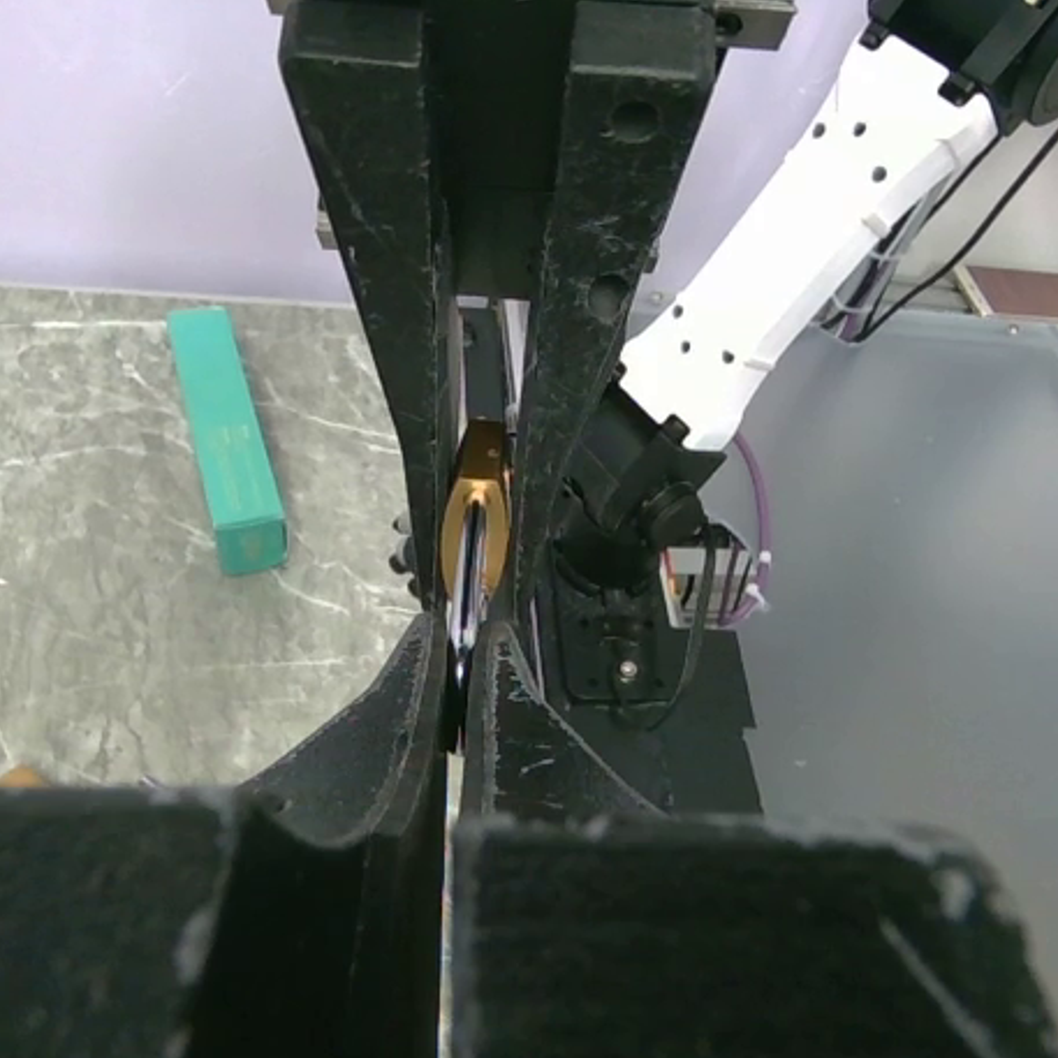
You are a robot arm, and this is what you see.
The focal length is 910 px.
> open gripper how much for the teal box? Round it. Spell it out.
Four centimetres
